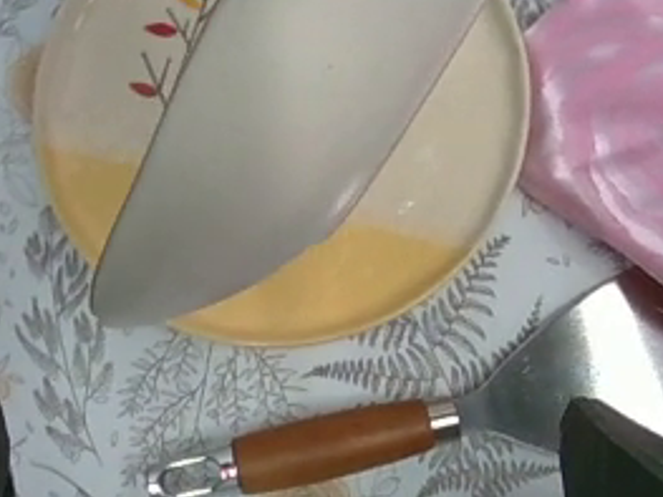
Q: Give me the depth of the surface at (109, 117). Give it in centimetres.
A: Its depth is about 42.3 cm.
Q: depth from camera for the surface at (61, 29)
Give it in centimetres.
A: It's roughly 43.2 cm from the lens.
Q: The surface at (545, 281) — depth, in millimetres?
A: That's 411 mm.
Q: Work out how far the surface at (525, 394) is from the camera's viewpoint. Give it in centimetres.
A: The surface at (525, 394) sits about 39.5 cm away.
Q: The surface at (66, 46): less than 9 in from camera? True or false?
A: false
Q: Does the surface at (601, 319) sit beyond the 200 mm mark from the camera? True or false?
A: true
